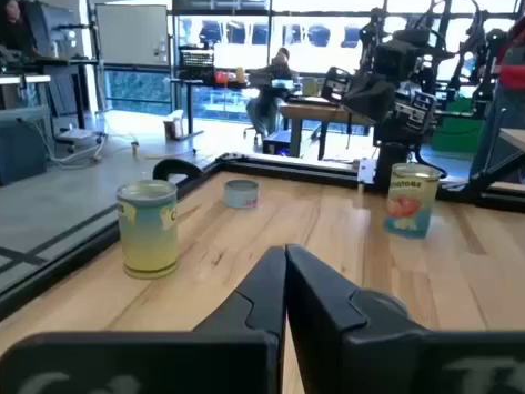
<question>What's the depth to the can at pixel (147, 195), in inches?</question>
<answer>15.6</answer>
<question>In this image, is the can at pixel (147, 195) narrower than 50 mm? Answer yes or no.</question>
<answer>No</answer>
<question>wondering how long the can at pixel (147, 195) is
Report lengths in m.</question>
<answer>0.113</answer>
